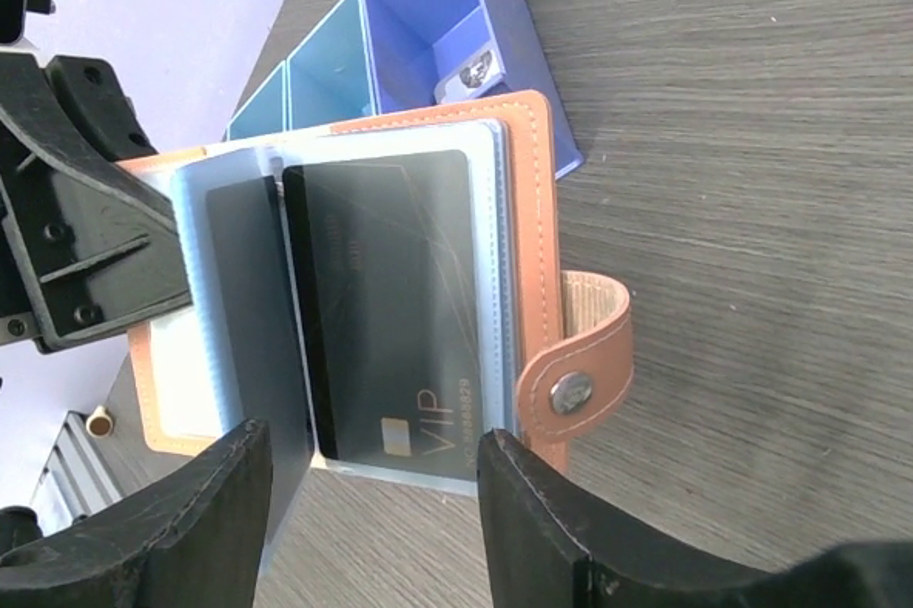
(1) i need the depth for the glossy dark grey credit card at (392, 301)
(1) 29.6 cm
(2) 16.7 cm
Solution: 2
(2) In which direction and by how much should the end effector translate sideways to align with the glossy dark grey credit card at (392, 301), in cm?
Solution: 0.4 cm right
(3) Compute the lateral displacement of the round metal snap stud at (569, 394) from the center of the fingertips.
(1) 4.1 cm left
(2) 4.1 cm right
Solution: 2
